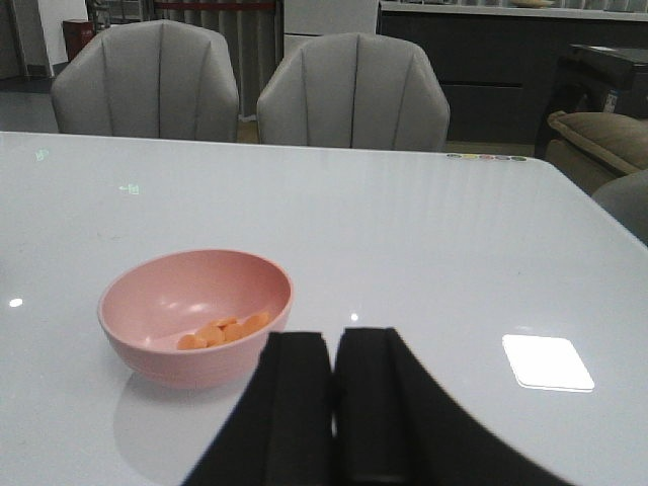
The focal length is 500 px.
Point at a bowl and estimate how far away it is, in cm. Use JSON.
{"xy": [172, 294], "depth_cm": 37.8}
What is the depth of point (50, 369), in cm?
36.7
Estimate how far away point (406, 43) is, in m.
1.277
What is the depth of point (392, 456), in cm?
7.4
